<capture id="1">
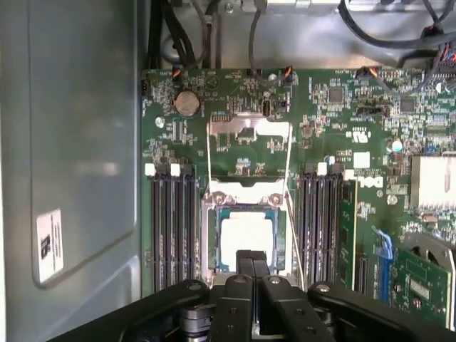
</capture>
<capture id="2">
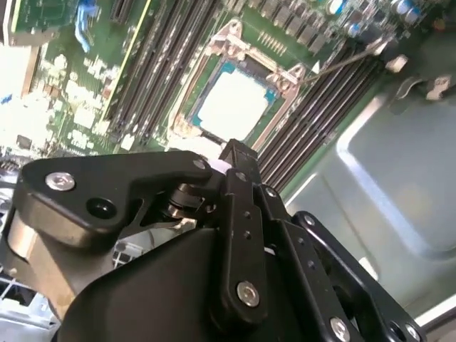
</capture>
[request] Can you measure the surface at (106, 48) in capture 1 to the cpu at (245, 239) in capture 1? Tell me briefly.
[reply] Just about 17.0 cm.
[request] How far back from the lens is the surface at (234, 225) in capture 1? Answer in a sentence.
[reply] It's 22.9 cm away.
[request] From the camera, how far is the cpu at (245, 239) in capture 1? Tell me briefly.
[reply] Somewhere near 22.9 cm.
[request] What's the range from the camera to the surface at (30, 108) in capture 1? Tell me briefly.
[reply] 10.9 cm or so.
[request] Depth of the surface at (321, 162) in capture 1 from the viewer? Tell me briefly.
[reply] Roughly 23.2 cm.
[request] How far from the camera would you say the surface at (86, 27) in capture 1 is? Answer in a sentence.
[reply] It's about 15.0 cm away.
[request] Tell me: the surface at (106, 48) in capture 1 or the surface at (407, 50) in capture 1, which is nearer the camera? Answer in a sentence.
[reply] The closer one is the surface at (106, 48) in capture 1.
